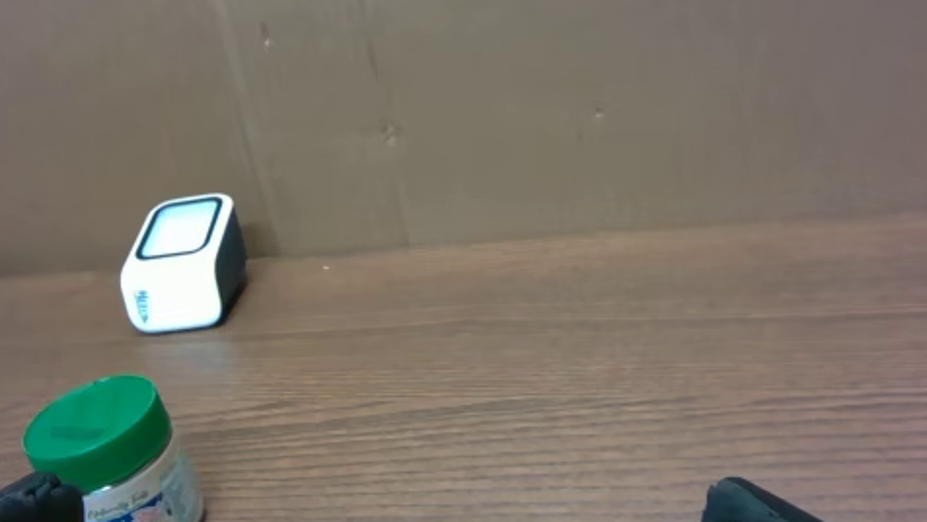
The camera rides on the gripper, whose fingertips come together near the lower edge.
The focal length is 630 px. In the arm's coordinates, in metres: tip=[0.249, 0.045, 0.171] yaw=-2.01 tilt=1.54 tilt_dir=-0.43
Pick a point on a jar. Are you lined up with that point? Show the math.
Jar: at (100, 441)
Spot straight below the gripper: below the image
Gap right in the image ≈ -0.163 m
Gap up in the image ≈ 0.159 m
Image right, in the arm's axes = (cos(yaw), sin(yaw)) = (cos(-2.01), sin(-2.01)) = (-0.425, -0.905)
Image up, in the arm's axes = (-sin(yaw), cos(yaw)) = (0.905, -0.425)
Move = gap right · image right + gap up · image up = -0.163 · (-0.425, -0.905) + 0.159 · (0.905, -0.425) = (0.213, 0.080) m
Goal = tip + move = (0.249, 0.045) + (0.213, 0.080) = (0.462, 0.125) m
Distance to move = √(0.213² + 0.080²) = 0.228 m
Lined up (within 0.02 m)? 0.228 ≥ 0.02, so no
